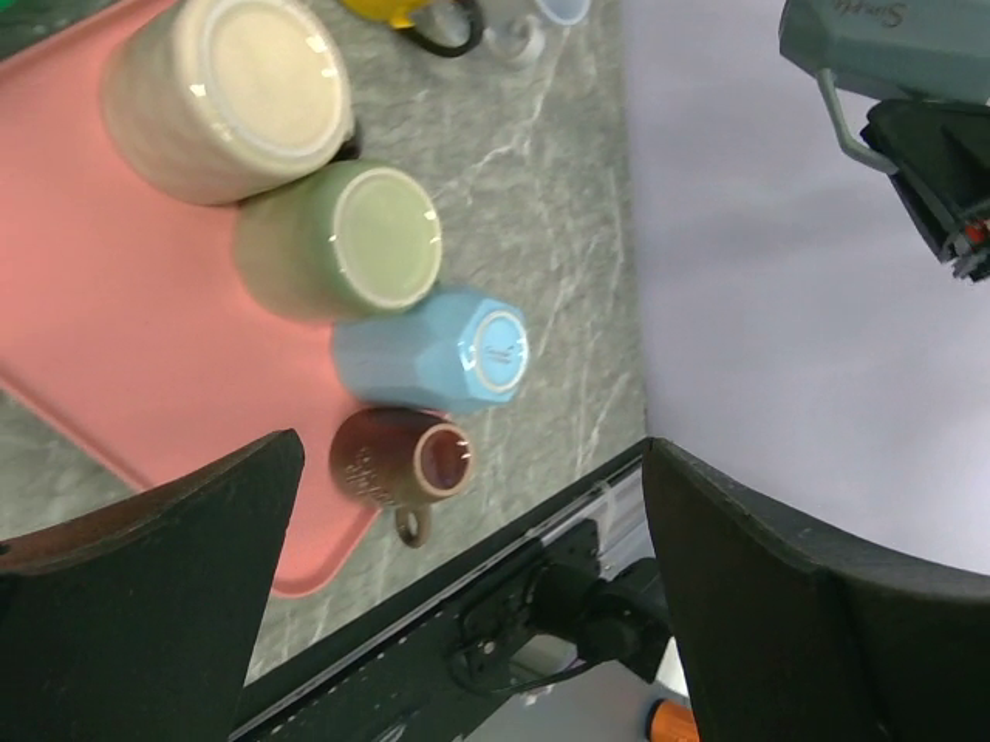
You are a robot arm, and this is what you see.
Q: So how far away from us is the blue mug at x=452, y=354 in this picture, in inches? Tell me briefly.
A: The camera is separated from the blue mug at x=452, y=354 by 13.0 inches.
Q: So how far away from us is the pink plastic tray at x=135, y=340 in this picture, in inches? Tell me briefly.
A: The camera is separated from the pink plastic tray at x=135, y=340 by 12.1 inches.
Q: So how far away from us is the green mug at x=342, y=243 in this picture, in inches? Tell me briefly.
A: The camera is separated from the green mug at x=342, y=243 by 11.5 inches.
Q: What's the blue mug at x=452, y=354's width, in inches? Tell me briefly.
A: The blue mug at x=452, y=354 measures 2.6 inches across.
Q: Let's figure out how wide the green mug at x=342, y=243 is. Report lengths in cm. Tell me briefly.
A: The span of the green mug at x=342, y=243 from edge to edge is 7.7 centimeters.
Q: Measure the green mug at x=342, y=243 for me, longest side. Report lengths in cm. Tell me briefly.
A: The physical length of the green mug at x=342, y=243 comes to roughly 11.6 centimeters.
